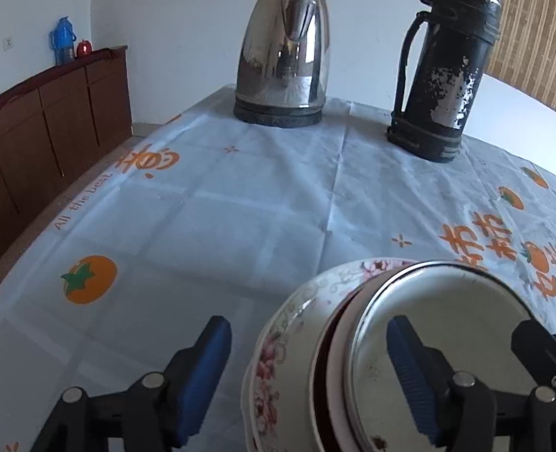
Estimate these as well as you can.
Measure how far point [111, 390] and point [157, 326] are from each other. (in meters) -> Straight line: 0.059 m.
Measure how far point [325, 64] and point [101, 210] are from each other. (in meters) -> Straight line: 0.409 m.
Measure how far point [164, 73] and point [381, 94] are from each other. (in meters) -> Straight line: 1.501 m.
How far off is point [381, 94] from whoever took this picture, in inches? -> I'd say 61.1 in.
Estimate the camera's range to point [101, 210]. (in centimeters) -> 28.3 cm.
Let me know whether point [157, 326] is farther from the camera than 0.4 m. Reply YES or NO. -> NO
